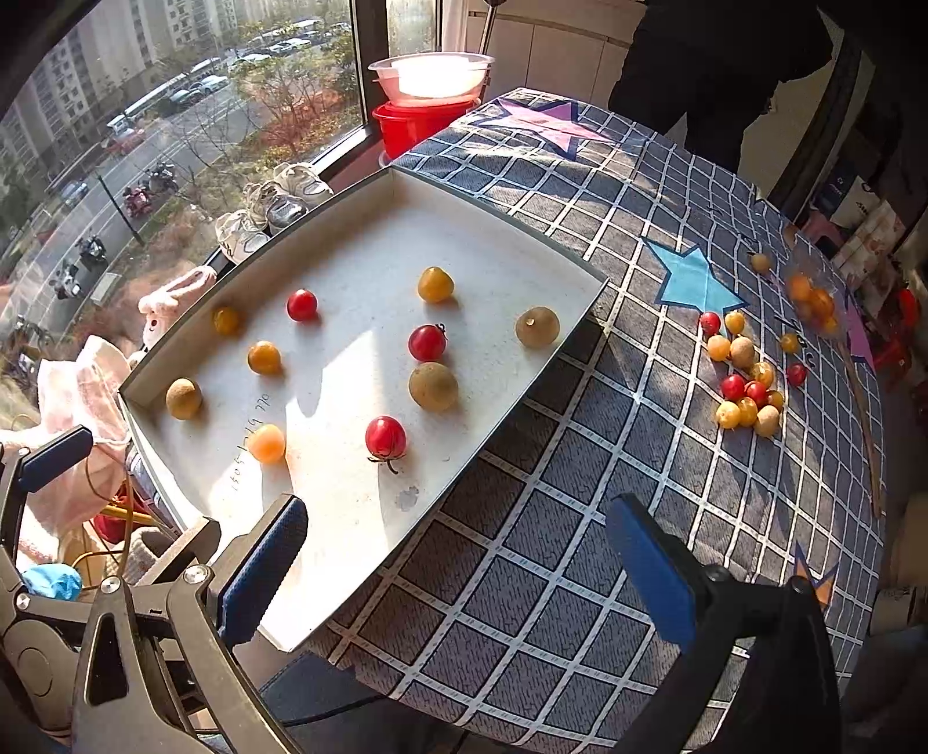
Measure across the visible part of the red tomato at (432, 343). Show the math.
Actual size ≈ 2.2 cm
Endpoints: (408, 343), (446, 343)
Size in the image = 446 - 408 = 38 px
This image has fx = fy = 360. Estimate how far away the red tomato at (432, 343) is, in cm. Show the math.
Depth = focal length · actual size / size in the image = 360 · 2.2 / 38 = 20.8 cm
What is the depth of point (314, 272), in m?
0.25
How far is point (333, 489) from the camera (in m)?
0.18
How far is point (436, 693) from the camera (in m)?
0.14
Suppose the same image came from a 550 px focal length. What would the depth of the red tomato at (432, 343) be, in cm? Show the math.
Depth = focal length · actual size / size in the image = 550 · 2.2 / 38 = 31.8 cm
